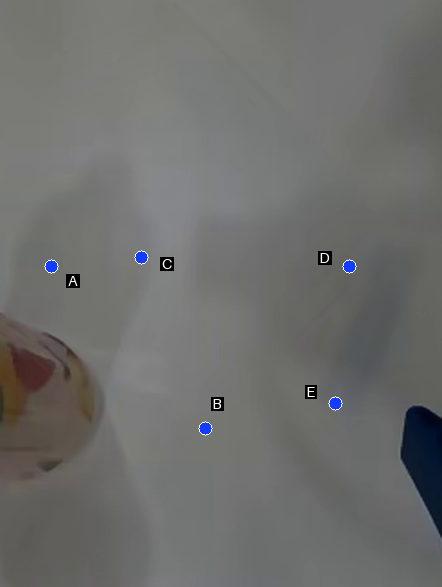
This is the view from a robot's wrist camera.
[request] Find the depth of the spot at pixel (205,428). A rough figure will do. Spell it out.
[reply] Thirteen inches.
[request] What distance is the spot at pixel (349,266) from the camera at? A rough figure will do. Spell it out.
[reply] Thirteen inches.
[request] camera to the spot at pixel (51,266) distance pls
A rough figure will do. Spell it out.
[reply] Fourteen inches.
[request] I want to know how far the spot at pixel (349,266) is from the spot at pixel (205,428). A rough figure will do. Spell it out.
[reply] Four inches.
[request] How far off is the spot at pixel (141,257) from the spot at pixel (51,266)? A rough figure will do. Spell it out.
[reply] Two inches.
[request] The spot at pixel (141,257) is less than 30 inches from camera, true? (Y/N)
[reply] Y.
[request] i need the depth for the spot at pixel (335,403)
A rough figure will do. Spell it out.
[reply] Thirteen inches.
